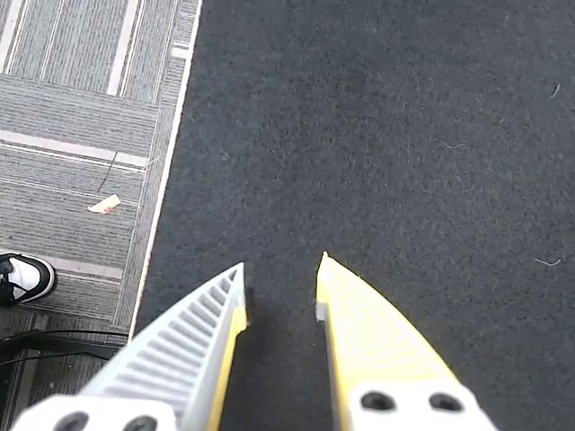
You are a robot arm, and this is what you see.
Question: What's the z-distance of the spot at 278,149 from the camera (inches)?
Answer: about 6.5 inches

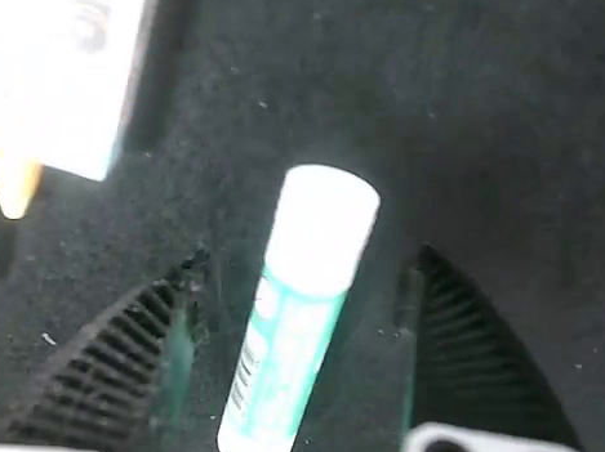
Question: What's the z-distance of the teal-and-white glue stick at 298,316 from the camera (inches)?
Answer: about 5.2 inches

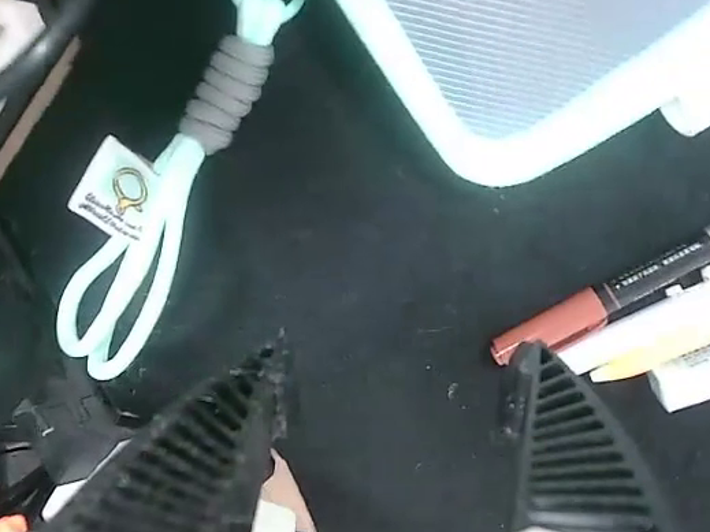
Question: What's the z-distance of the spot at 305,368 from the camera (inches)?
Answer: about 9.3 inches

